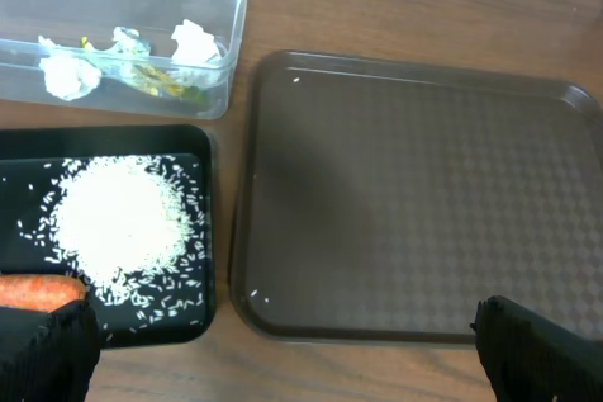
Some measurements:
Operator: What's the horizontal offset of the carrot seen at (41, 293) from the tool tip in this view? Give it in centimeters. Positive means right.
Robot: -18.9
Operator: how much further forward from the gripper tips to the carrot
Give it in centimeters.
Robot: 17.3
